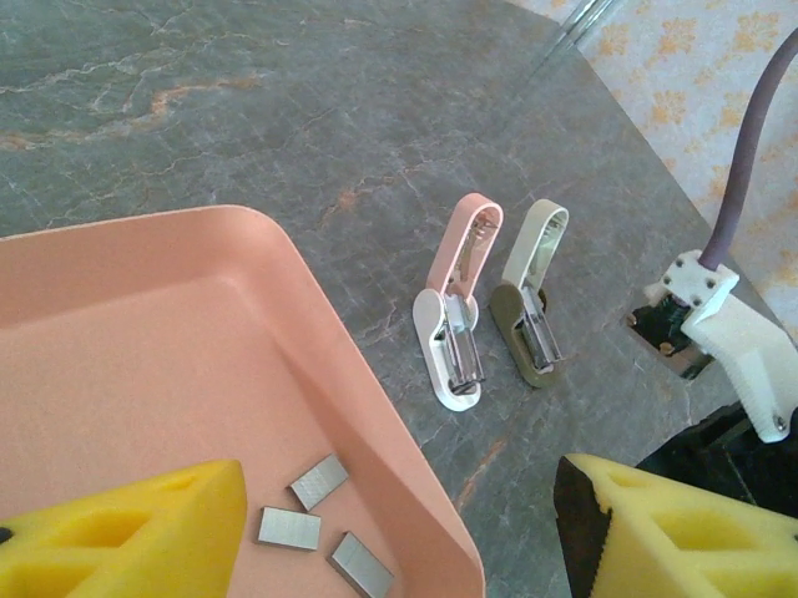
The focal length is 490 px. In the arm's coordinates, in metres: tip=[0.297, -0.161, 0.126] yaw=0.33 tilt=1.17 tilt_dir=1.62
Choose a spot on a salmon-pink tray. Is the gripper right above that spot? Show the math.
Salmon-pink tray: at (151, 338)
Spot straight below the gripper: (230, 563)
Gap right in the image ≈ -0.047 m
Gap up in the image ≈ 0.078 m
Image right, in the arm's axes = (cos(yaw), sin(yaw)) = (cos(0.33), sin(0.33)) = (0.946, 0.324)
Image up, in the arm's axes = (-sin(yaw), cos(yaw)) = (-0.324, 0.946)
Move = gap right · image right + gap up · image up = -0.047 · (0.946, 0.324) + 0.078 · (-0.324, 0.946) = (-0.070, 0.059) m
New position = tip + move = (0.297, -0.161) + (-0.070, 0.059) = (0.227, -0.102) m
Length of the move = √((-0.070)² + 0.059²) = 0.092 m
Lined up (within 0.02 m)? 0.092 ≥ 0.02, so no
